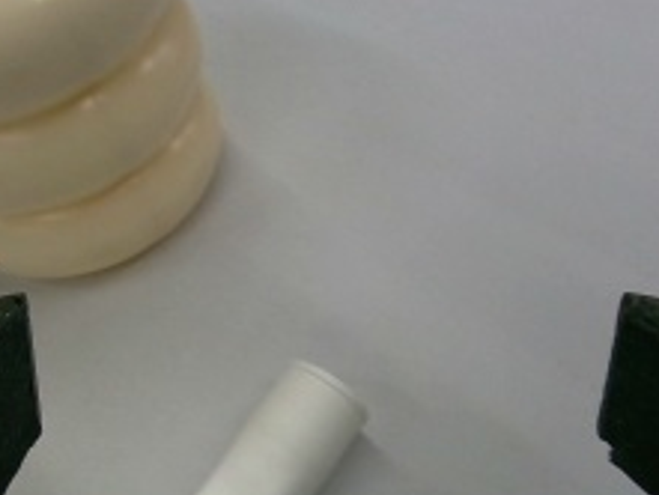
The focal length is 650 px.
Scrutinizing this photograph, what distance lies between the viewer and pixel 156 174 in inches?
7.50

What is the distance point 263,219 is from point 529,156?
92 mm

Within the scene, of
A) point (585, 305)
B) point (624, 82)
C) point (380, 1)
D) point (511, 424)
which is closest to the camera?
point (511, 424)

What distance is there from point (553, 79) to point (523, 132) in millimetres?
30

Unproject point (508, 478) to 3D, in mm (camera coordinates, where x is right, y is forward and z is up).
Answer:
(44, 165, -58)

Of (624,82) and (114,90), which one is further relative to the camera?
(624,82)

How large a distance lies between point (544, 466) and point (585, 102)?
0.444 feet

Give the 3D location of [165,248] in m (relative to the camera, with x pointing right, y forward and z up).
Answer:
(-0.055, 0.212, -0.001)

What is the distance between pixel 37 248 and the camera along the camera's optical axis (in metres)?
0.184

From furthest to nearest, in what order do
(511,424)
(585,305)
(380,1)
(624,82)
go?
(380,1) > (624,82) > (585,305) > (511,424)

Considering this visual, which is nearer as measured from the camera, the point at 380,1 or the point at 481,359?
the point at 481,359

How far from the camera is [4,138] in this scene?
0.155 metres

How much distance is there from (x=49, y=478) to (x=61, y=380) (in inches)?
1.16

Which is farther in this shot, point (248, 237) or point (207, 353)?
point (248, 237)

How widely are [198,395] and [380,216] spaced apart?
83 millimetres

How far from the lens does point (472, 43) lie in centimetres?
26.5

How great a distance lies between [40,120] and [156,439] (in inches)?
3.53

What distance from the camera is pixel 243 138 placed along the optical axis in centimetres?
24.0

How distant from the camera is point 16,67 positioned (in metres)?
0.139

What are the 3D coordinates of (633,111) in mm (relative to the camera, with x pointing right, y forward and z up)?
(104, 239, 47)

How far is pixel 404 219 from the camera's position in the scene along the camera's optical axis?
0.705ft

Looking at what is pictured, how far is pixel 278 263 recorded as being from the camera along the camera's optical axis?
20.6 centimetres

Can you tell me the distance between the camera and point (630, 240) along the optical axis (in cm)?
20.7
